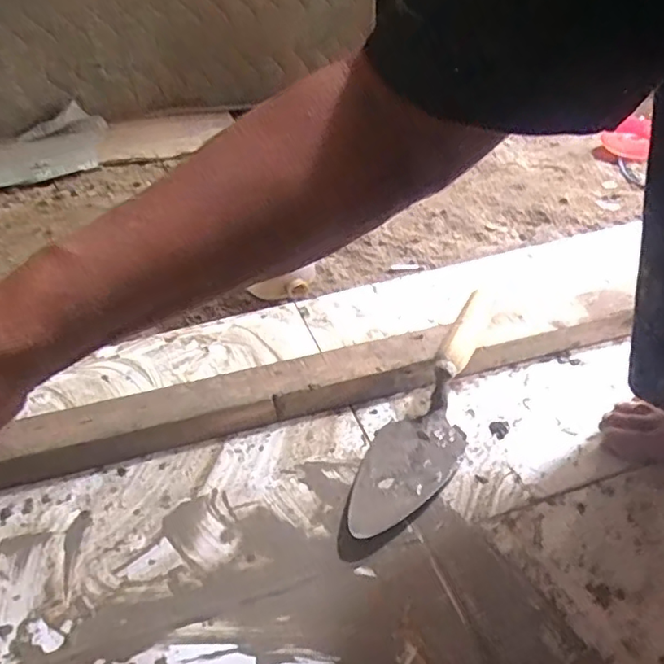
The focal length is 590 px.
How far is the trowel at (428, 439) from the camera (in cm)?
57.2
